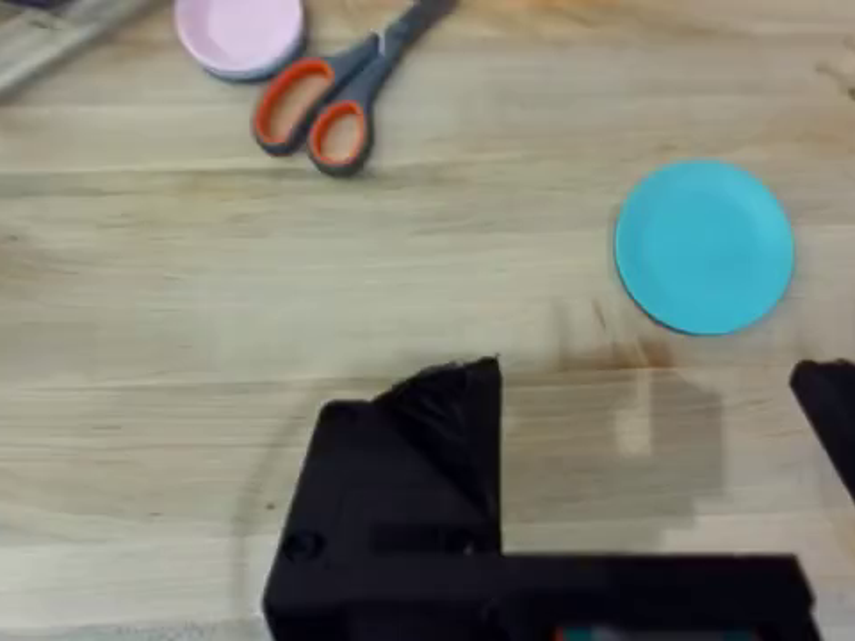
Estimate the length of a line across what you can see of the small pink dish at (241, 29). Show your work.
Real size ≈ 7.8 cm
Edges: (180, 40), (303, 40)
Apparent size = 303 - 180 = 123 px
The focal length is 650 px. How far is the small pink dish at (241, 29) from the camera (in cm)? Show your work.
Depth = focal length × real size / apparent size = 650 × 7.8 / 123 = 41.2 cm
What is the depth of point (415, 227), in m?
0.418
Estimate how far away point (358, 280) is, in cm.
41.1
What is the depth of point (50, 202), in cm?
41.2
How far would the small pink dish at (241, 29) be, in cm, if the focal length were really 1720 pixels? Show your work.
Depth = focal length × real size / apparent size = 1720 × 7.8 / 123 = 109.1 cm
